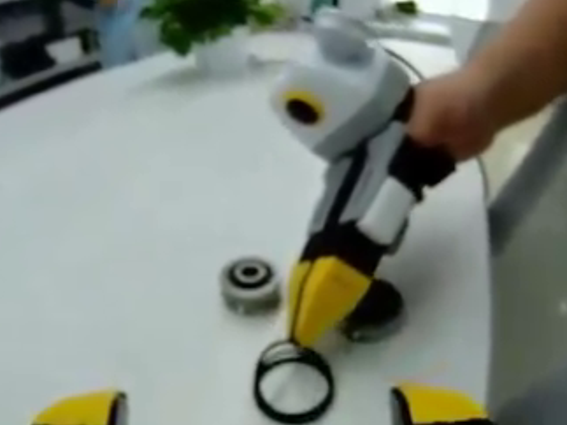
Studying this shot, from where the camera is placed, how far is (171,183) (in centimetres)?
40.1

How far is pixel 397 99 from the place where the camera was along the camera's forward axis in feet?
0.70

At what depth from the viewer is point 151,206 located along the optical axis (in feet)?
1.19

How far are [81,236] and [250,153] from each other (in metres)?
0.23

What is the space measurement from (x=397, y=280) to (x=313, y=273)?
100 mm

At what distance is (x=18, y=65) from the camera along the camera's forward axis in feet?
5.96

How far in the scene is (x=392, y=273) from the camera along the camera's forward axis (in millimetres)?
275

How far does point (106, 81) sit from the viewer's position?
1.00 m

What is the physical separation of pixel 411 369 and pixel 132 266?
222mm

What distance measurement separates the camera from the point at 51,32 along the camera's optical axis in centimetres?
213.2

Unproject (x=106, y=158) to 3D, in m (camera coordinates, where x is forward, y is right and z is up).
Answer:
(0.472, -0.245, 0.076)

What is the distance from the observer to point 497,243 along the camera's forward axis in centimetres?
34.8

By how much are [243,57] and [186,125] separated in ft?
1.42

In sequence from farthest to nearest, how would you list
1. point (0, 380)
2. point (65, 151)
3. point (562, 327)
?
point (65, 151), point (562, 327), point (0, 380)

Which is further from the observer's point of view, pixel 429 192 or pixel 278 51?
pixel 278 51

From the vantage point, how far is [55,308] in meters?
0.24

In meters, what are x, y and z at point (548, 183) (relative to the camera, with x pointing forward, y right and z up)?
(0.295, 0.260, 0.029)

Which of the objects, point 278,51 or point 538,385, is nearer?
point 538,385

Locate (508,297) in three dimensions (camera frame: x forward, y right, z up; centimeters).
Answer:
(28.6, 20.4, -7.5)

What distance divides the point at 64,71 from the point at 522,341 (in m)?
2.65

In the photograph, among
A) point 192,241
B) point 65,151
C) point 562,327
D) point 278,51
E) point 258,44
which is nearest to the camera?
point 562,327

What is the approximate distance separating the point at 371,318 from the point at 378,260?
45 mm

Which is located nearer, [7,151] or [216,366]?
[216,366]
